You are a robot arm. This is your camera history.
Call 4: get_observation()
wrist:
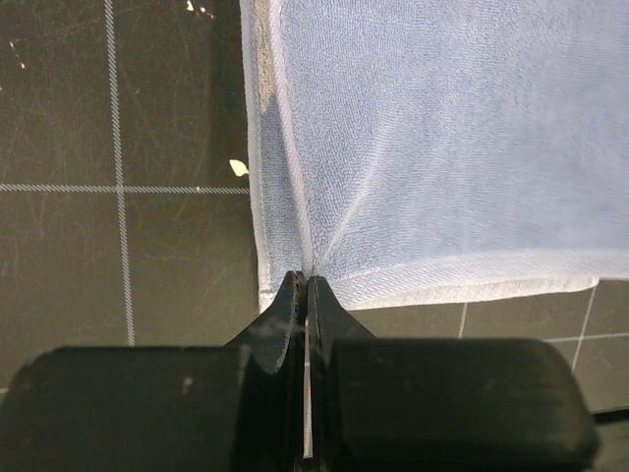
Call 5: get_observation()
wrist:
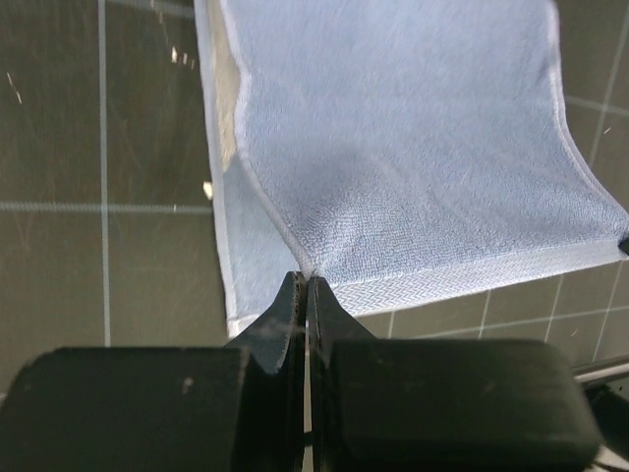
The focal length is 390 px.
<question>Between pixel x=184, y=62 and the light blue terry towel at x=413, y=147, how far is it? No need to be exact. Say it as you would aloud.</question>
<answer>fourteen centimetres</answer>
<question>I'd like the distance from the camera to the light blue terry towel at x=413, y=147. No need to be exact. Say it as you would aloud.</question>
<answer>twenty-five centimetres</answer>
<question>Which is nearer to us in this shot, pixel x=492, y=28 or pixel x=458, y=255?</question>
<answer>pixel x=458, y=255</answer>
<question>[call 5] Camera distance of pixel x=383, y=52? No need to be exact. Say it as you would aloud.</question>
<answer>twenty-four centimetres</answer>
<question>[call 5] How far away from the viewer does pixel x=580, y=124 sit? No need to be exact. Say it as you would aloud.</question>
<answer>thirty-six centimetres</answer>
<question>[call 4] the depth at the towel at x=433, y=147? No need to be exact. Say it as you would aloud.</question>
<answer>twenty-one centimetres</answer>
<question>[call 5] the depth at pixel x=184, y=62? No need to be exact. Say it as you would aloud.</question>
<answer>twenty-one centimetres</answer>
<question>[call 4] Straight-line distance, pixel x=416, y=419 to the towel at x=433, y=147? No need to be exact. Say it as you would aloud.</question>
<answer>nineteen centimetres</answer>
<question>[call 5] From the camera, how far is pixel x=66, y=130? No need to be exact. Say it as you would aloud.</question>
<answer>twenty centimetres</answer>
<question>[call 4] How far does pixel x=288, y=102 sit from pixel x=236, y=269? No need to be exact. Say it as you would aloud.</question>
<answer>nine centimetres</answer>
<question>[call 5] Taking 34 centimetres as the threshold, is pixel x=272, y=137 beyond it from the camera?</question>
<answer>no</answer>
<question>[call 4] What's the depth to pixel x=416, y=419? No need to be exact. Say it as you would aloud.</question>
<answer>three centimetres</answer>
